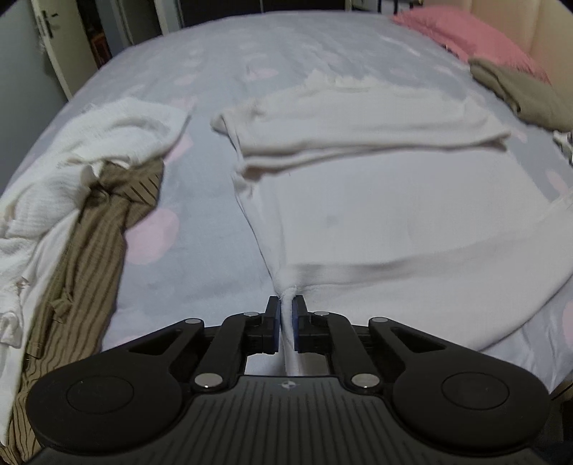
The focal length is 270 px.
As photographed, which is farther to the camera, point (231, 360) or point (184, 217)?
point (184, 217)

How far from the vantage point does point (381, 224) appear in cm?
25.2

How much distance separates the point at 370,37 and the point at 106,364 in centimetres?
103.2

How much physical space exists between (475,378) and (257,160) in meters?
0.28

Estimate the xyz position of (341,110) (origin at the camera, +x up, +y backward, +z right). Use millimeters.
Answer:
(191, -362, 77)

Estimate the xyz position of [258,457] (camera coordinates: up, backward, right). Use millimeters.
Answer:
(-41, -37, -6)

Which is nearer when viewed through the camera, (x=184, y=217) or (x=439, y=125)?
(x=184, y=217)

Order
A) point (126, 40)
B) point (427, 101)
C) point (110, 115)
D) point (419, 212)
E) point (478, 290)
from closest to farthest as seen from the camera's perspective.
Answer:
point (478, 290)
point (419, 212)
point (110, 115)
point (427, 101)
point (126, 40)

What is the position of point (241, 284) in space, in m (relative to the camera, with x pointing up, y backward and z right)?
(-0.039, -0.224, -0.041)

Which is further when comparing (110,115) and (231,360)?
(110,115)

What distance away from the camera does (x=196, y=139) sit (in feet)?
1.14

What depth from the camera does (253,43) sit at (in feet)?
2.13

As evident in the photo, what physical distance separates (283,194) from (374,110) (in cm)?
22.3

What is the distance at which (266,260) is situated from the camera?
23.4 centimetres

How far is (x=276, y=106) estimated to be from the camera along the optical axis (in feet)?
1.21

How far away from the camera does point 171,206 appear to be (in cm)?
27.8

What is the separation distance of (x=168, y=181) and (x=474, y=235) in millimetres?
360

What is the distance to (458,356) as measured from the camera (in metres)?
0.06

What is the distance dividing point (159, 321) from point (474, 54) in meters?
1.16

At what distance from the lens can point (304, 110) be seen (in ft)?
1.18

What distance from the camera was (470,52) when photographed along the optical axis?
0.63 m

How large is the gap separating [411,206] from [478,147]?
0.21m

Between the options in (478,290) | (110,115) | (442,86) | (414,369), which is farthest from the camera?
(442,86)
